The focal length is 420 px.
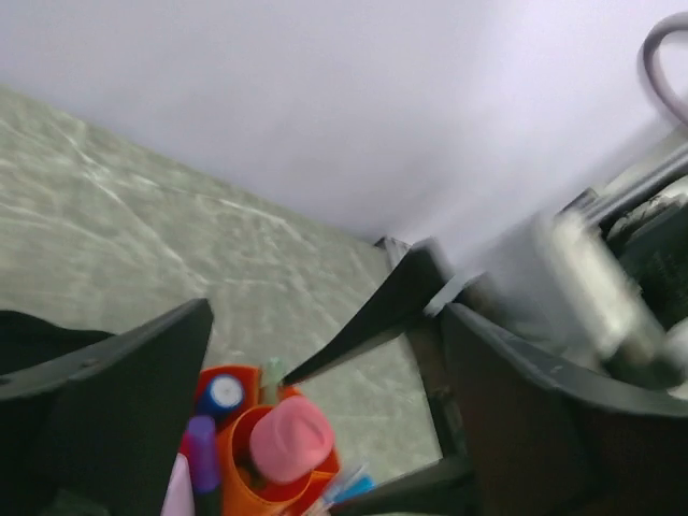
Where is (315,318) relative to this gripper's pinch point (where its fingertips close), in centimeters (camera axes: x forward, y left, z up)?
(38.8, 2.9, -5.6)

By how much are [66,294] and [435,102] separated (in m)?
0.492

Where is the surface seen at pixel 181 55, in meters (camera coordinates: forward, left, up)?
(0.477, 0.185, 0.235)

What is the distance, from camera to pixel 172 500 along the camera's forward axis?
0.209 metres

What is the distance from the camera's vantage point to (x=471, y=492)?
17.5 cm

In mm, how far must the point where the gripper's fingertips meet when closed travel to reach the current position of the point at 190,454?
141

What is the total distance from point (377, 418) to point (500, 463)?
1.411 feet

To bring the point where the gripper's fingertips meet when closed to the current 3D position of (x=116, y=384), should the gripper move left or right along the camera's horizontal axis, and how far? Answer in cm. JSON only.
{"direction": "left", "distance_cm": 4.2}

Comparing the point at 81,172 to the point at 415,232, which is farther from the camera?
the point at 415,232

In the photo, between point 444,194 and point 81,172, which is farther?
point 444,194

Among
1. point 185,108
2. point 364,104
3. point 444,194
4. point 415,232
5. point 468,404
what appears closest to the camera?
point 468,404

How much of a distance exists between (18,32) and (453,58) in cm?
49.0

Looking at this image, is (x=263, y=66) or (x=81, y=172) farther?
(x=263, y=66)

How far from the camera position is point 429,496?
0.184 meters

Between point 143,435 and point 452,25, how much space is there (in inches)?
21.45

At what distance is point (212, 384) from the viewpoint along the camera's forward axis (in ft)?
0.970

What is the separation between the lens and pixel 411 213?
736 mm

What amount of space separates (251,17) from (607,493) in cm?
52.0

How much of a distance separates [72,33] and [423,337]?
0.487 metres

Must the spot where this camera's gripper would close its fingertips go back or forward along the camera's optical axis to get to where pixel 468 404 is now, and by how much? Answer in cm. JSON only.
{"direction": "back", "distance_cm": 2.9}

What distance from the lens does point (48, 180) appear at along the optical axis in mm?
415

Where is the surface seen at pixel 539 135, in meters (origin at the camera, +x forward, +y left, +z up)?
(0.650, -0.306, 0.194)

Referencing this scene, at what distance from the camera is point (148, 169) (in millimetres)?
510

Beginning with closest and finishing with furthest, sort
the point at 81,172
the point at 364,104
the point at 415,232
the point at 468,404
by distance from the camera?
the point at 468,404, the point at 81,172, the point at 364,104, the point at 415,232

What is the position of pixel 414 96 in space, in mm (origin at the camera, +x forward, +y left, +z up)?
(563, -96, 221)

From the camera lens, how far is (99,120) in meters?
0.516

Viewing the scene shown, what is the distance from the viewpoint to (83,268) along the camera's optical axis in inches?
15.15
